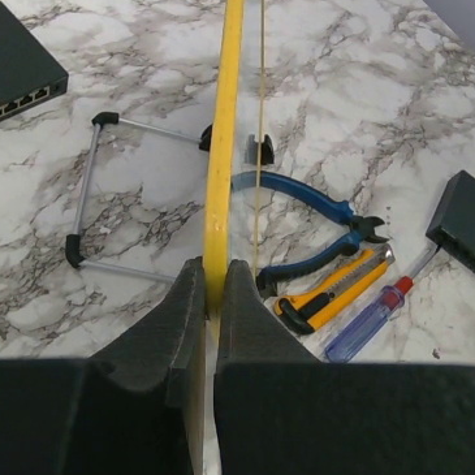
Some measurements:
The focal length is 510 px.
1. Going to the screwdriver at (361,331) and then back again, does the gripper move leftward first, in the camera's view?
no
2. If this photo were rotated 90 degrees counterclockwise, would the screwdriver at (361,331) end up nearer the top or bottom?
top
